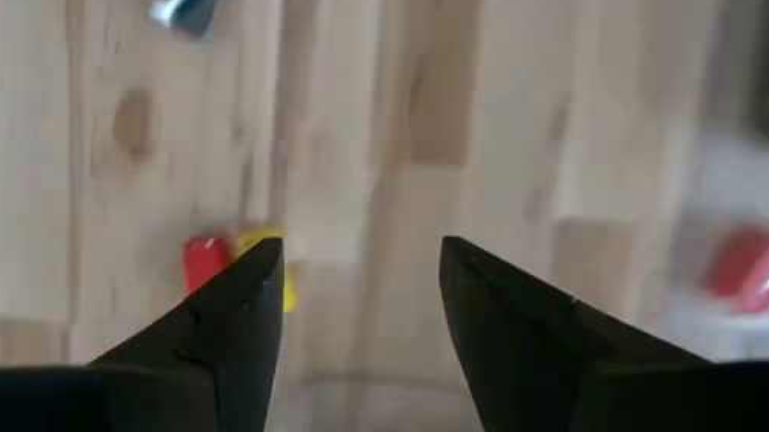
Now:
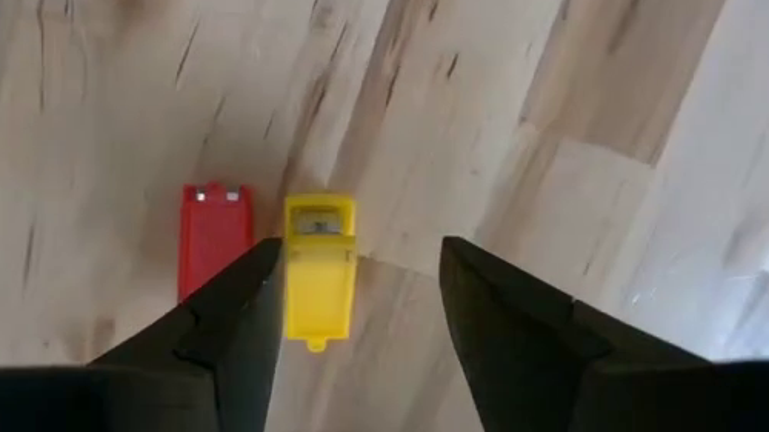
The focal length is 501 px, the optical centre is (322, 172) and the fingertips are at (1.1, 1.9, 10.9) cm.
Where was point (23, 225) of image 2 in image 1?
[107, 279]
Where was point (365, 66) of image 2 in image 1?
[269, 153]
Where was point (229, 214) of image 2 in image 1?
[208, 253]
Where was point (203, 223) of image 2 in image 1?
[196, 261]
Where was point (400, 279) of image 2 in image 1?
[323, 270]
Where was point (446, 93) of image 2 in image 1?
[320, 157]
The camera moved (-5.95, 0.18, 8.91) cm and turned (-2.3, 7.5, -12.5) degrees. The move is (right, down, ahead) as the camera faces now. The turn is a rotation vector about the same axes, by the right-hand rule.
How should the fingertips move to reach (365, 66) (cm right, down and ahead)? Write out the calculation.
Match in image 1: (269, 153)
Lens distortion: small
Corrected for the turn = (269, 153) rotated by (2.3, -7.5, 12.5) degrees = (209, 114)
Parallax in x = 209 − 365 = -156 px
Pixels from centre = 209 − 322 = -113 px
Depth = (focal length × move right − pixels from centre × move ahead) / parallax = (501 × (-5.95) − (-113) × 8.91) / (-156) = (-2980.95 − (-1006.83)) / (-156) = -1974.12 / (-156) = 12.7 cm
Right of the camera = (x − centre x) × depth / focal length = (365 − 322) × 12.7 / 501 = 1.1 cm
Down from the camera = (y − centre y) × depth / focal length = (66 − 172) × 12.7 / 501 = -2.7 cm
From the fingertips = (right, down, depth) − fingertips = (1.1, -2.7, 12.7) − (1.1, 1.9, 10.9) = (0.0, -4.6, 1.8) cm
Would the fingertips close on that exact spot? no
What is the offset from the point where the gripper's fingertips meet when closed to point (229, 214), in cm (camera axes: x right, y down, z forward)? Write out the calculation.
Match in image 1: (208, 253)
Lens distortion: small
Corrected for the turn = (208, 253) rotated by (2.3, -7.5, 12.5) degrees = (124, 201)
Parallax in x = 124 − 229 = -105 px
Pixels from centre = 124 − 322 = -198 px
Depth = (focal length × move right − pixels from centre × move ahead) / parallax = (501 × (-5.95) − (-198) × 8.91) / (-105) = (-2980.95 − (-1764.18)) / (-105) = -1216.77 / (-105) = 11.6 cm
Right of the camera = (x − centre x) × depth / focal length = (229 − 322) × 11.6 / 501 = -2.2 cm
Down from the camera = (y − centre y) × depth / focal length = (214 − 172) × 11.6 / 501 = 1.0 cm
From the fingertips = (right, down, depth) − fingertips = (-2.2, 1.0, 11.6) − (1.1, 1.9, 10.9) = (-3.3, -0.9, 0.7) cm
Would the fingertips close on that exact spot? maybe
